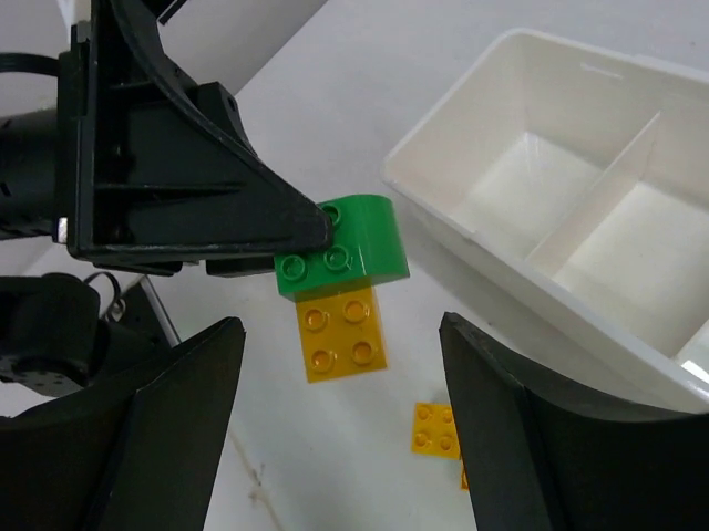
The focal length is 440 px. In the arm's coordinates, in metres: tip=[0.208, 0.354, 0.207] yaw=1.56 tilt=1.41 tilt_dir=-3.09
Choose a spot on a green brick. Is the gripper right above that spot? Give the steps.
Green brick: pixel (366, 254)
Spot straight below the gripper: (361, 340)
Gap right in the image ≈ 0.012 m
Gap up in the image ≈ 0.023 m
Image right, in the arm's axes = (cos(yaw), sin(yaw)) = (cos(1.56), sin(1.56)) = (0.011, 1.000)
Image up, in the arm's axes = (-sin(yaw), cos(yaw)) = (-1.000, 0.011)
Move = gap right × image right + gap up × image up = 0.012 × (0.011, 1.000) + 0.023 × (-1.000, 0.011) = (-0.023, 0.012) m
Target = tip + move = (0.208, 0.354) + (-0.023, 0.012) = (0.185, 0.366) m
Distance to move = √((-0.023)² + 0.012²) = 0.026 m
Lined up (within 0.02 m)? 0.026 ≥ 0.02, so no
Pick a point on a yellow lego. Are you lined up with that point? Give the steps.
Yellow lego: pixel (340, 334)
Spot straight below the gripper: (361, 340)
Gap right in the image ≈ -0.007 m
Gap up in the image ≈ 0.003 m
Image right, in the arm's axes = (cos(yaw), sin(yaw)) = (cos(1.56), sin(1.56)) = (0.011, 1.000)
Image up, in the arm's axes = (-sin(yaw), cos(yaw)) = (-1.000, 0.011)
Move = gap right × image right + gap up × image up = -0.007 × (0.011, 1.000) + 0.003 × (-1.000, 0.011) = (-0.003, -0.007) m
Target = tip + move = (0.208, 0.354) + (-0.003, -0.007) = (0.205, 0.347) m
Distance to move = √((-0.003)² + (-0.007)²) = 0.008 m
Lined up (within 0.02 m)? 0.008 < 0.02, so yes
